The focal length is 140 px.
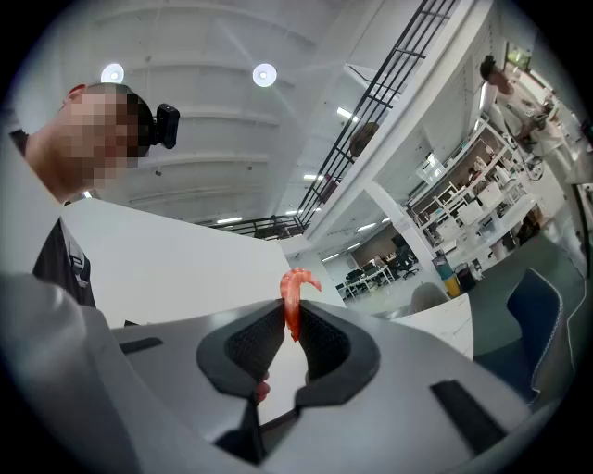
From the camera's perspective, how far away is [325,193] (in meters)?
3.700

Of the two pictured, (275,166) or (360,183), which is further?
(275,166)

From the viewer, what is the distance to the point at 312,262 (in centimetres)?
558.1

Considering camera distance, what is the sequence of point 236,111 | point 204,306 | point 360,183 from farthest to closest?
point 236,111 > point 360,183 > point 204,306

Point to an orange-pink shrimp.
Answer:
(293,297)

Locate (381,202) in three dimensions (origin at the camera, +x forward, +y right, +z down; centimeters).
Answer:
(225.0, 156.4, -58.3)

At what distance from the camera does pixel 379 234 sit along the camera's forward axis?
650.5 centimetres

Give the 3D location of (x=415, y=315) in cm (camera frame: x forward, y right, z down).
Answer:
(66.0, 78.4, 52.5)

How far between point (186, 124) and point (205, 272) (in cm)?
439.7

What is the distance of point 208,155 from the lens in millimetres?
3845

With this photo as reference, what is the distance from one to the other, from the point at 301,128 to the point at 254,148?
5.866ft

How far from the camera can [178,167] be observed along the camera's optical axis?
3585 millimetres

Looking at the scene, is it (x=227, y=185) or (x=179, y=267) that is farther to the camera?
(x=227, y=185)

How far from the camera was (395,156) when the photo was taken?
77.23 inches

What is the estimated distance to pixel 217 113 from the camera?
9.558ft

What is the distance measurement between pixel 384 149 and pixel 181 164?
18.374ft

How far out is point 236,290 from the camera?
1.306m

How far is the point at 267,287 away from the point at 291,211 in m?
6.227
